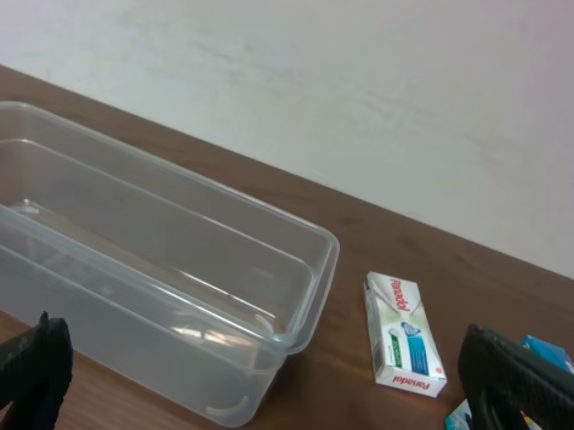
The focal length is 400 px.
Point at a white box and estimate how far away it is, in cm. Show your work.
Pixel: (404, 333)
Edge pixels: (370, 339), (429, 330)
Size in the image = √((429 − 370)² + (339 − 330)²) = 60 px
Actual size ≈ 5.2 cm
Distance = focal length × actual size / size in the image = 400 × 5.2 / 60 = 34.7 cm
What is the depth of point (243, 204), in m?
0.319
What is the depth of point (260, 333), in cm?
20.7
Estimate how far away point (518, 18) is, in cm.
45.6
